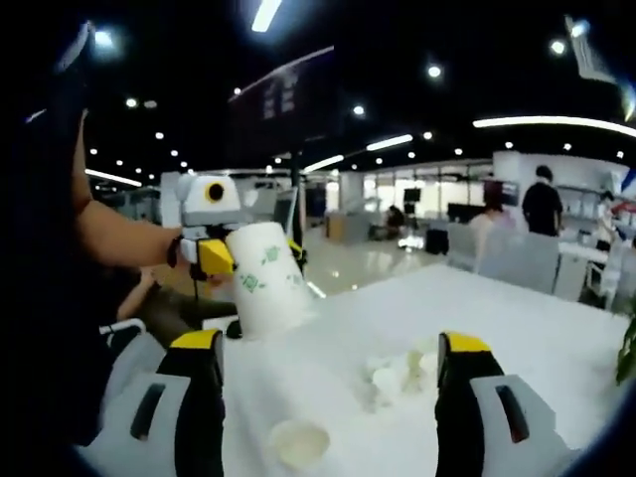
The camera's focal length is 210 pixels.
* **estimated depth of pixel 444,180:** 4.871 meters
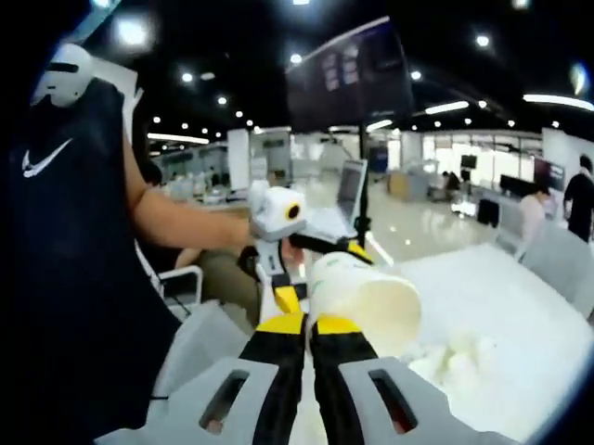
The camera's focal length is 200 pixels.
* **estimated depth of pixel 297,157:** 6.199 meters
